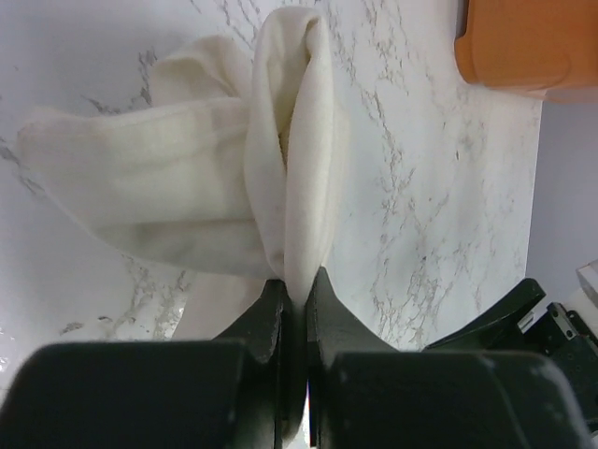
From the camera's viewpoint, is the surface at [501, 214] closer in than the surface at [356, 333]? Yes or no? No.
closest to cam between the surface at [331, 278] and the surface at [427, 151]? The surface at [331, 278].
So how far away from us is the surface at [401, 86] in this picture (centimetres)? 41 cm.
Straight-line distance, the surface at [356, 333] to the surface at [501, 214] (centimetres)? 64 cm.
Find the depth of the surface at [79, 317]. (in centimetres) 25 cm.
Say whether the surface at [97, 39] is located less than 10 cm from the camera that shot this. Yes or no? No.
